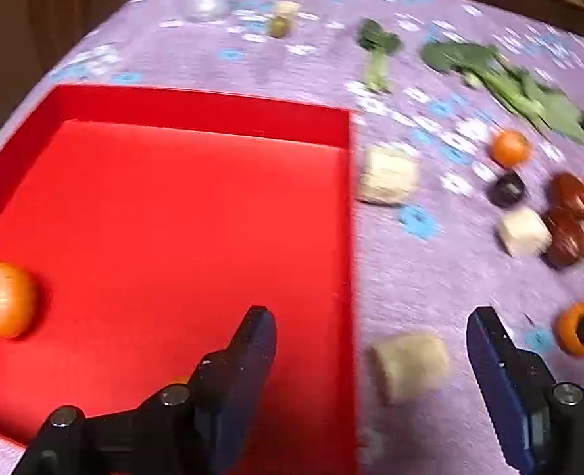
Please report the distance between the lens and pixel x=322, y=180. (Unit: mm) 259
Let me know the depth of pixel x=438, y=281. (Unit: mm) 217
Compare pixel x=506, y=68 with pixel x=135, y=73: which one is closer to the camera? pixel x=135, y=73
